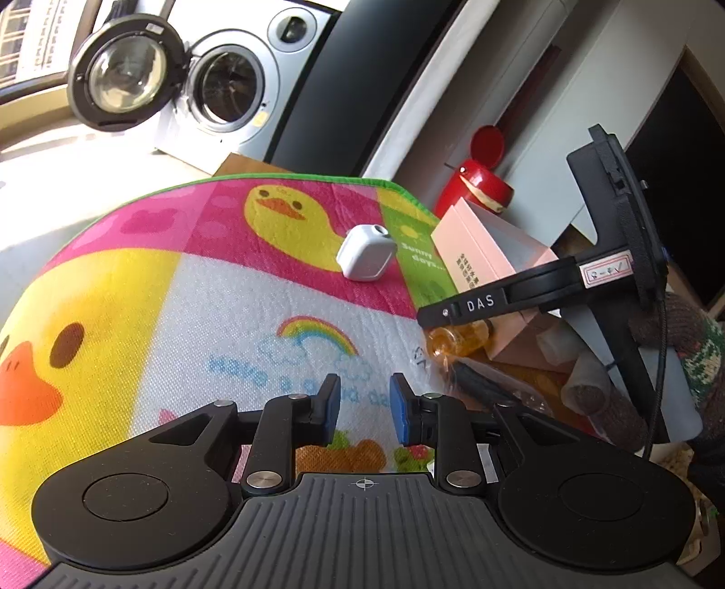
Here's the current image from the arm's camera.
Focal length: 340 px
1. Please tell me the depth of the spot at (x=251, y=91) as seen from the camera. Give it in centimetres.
110.6 centimetres
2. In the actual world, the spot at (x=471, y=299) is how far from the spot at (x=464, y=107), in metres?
1.326 metres
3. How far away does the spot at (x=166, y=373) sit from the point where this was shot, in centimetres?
14.3 centimetres
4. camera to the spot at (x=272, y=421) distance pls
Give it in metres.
0.085 metres
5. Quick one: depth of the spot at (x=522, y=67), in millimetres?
1080 millimetres
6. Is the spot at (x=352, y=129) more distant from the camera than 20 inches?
Yes
